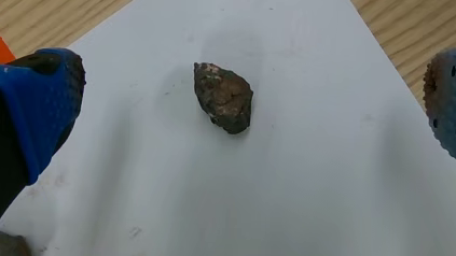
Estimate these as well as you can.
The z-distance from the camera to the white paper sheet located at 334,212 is 6.5 inches.
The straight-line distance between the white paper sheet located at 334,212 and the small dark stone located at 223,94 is 2.7 inches.
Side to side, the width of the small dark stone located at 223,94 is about 0.7 inches.
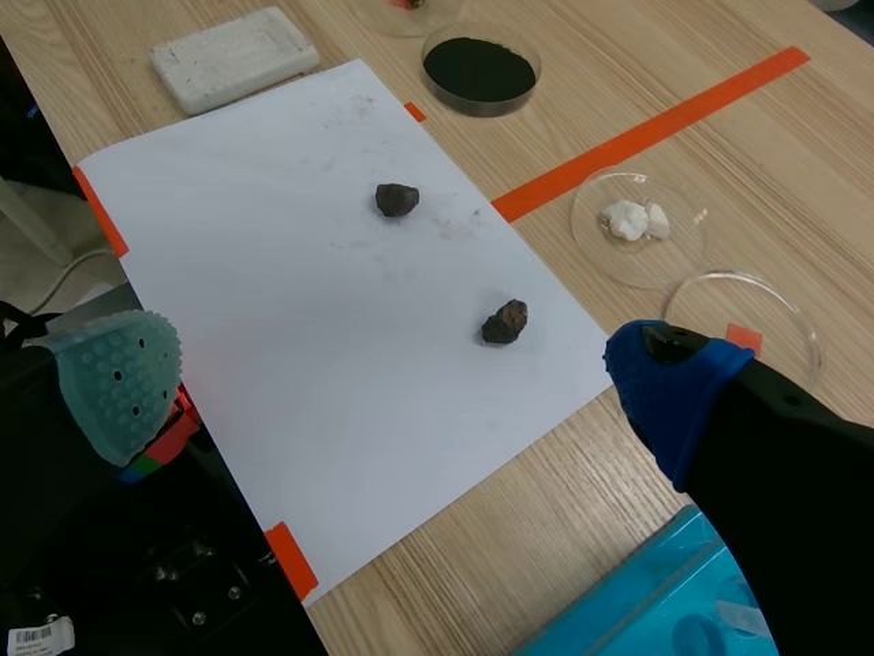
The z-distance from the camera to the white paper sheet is 11.1 inches.
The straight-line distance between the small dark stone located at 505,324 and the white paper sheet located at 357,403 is 3.5 inches.
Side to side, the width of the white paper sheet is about 8.2 inches.
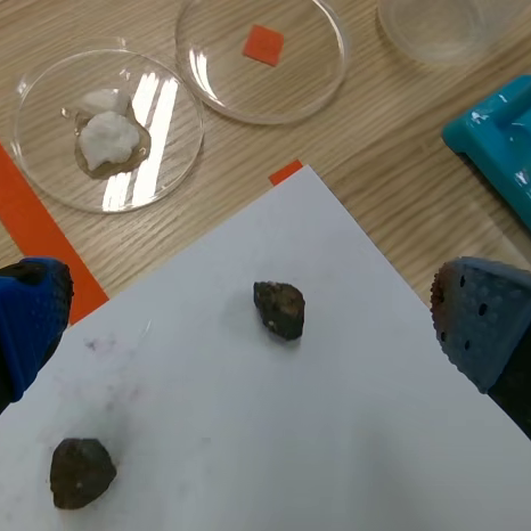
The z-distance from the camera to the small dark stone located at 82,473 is 6.5 inches.
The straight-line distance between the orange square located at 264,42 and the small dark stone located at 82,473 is 9.0 inches.
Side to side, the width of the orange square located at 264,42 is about 0.8 inches.
